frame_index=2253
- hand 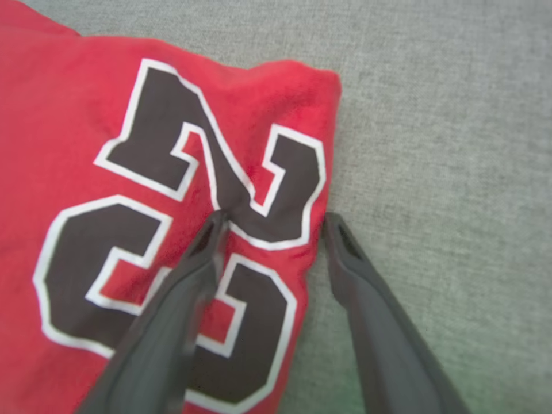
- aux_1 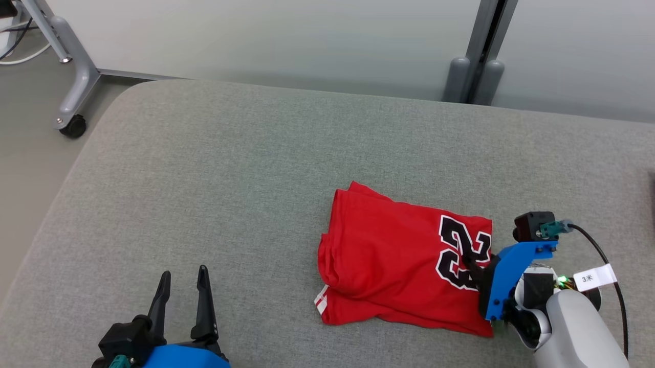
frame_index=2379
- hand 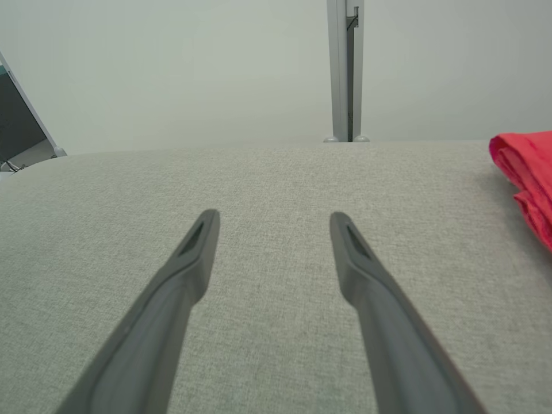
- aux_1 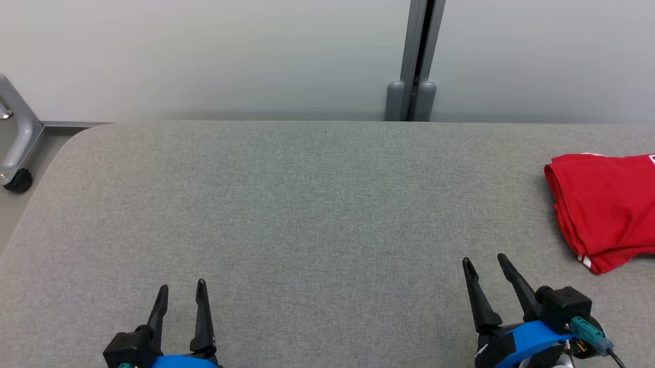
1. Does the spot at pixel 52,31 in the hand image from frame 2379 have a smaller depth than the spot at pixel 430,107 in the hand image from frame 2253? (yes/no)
No.
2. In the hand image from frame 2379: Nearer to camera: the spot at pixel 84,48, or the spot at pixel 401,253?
The spot at pixel 401,253.
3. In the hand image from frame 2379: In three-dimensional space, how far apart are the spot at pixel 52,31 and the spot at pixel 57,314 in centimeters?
86 cm.
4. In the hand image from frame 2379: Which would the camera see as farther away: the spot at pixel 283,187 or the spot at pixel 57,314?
The spot at pixel 283,187.
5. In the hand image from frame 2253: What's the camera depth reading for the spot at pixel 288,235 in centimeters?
9 cm.
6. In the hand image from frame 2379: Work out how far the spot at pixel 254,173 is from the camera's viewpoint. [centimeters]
33 cm.
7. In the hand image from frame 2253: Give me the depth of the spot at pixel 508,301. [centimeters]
8 cm.
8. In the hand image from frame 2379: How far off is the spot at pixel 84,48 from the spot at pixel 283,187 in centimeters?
77 cm.
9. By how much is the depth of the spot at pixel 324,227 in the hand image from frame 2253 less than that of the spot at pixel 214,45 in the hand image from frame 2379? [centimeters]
53 cm.
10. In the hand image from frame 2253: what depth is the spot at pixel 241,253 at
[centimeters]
9 cm.
